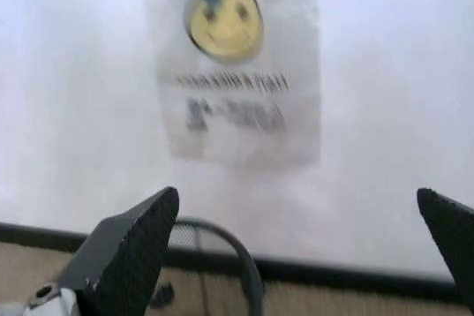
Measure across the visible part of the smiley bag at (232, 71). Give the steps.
True size ≈ 28.9 cm
Endpoints: (155, 71), (319, 71)
Size in pixels = 319 - 155 = 164 px
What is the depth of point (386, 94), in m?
0.45
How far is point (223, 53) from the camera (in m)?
0.47
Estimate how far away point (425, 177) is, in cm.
49.5
